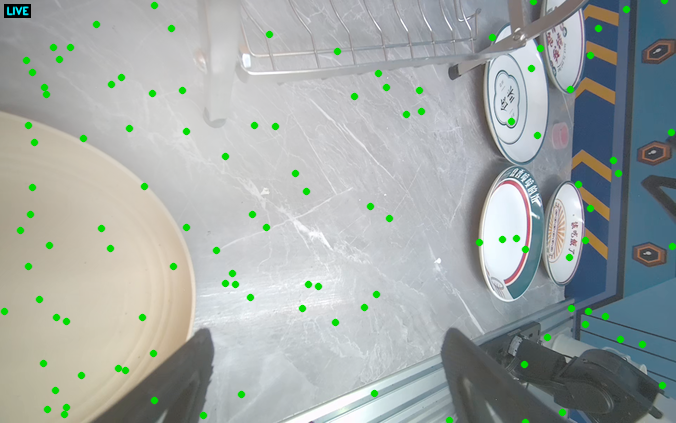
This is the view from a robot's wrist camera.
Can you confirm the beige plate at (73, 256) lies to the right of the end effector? No.
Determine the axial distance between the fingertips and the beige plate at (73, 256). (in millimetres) Roughly 60 millimetres.
